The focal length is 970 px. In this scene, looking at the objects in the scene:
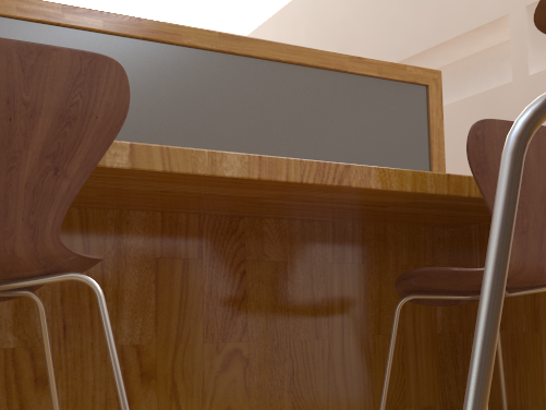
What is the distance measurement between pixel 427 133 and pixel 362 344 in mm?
657

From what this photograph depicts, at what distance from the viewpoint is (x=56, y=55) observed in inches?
57.3

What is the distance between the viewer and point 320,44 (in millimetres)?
4759

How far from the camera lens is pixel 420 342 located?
8.41ft

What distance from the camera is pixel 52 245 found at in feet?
4.77

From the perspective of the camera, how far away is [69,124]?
1.46 m

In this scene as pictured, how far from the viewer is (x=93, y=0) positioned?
26.0ft

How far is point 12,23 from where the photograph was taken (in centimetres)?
218

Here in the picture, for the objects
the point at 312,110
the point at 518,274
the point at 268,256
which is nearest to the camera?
the point at 518,274

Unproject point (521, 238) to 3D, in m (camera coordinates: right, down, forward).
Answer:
(0.52, 0.07, 1.98)

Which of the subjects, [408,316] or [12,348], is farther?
[408,316]

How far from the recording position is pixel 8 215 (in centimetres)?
142

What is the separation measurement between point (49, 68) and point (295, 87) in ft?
3.79

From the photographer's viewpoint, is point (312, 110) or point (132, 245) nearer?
point (132, 245)

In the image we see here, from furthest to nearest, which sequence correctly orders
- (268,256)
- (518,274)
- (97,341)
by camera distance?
(268,256) → (97,341) → (518,274)

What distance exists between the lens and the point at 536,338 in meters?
2.37

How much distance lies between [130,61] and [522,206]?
97 cm

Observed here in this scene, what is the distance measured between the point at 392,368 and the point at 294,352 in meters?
0.30

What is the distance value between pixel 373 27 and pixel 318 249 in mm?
2170

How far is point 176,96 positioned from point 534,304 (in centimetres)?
102

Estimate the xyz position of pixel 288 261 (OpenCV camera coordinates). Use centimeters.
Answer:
(4, 14, 239)

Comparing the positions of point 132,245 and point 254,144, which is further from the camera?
point 254,144

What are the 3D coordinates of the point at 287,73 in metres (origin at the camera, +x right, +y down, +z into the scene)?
(0.04, -0.34, 2.53)
